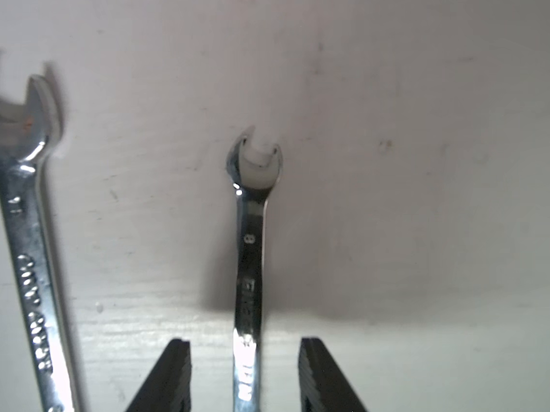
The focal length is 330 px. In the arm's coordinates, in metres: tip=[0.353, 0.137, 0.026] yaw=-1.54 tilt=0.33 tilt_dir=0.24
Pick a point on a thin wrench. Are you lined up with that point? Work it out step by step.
Thin wrench: pixel (250, 243)
Spot straight below the gripper: (242, 330)
Error right in the picture ≈ 0.002 m
Error up in the picture ≈ 0.029 m
Picture right, in the arm's axes = (cos(yaw), sin(yaw)) = (cos(-1.54), sin(-1.54)) = (0.031, -1.000)
Picture up, in the arm's axes = (-sin(yaw), cos(yaw)) = (1.000, 0.031)
Move = error right × picture right + error up × picture up = 0.002 × (0.031, -1.000) + 0.029 × (1.000, 0.031) = (0.029, -0.001) m
Target = tip + move = (0.353, 0.137) + (0.029, -0.001) = (0.382, 0.136) m
Distance to move = √(0.029² + (-0.001)²) = 0.029 m
Lined up (within 0.02 m)? 0.029 ≥ 0.02, so no
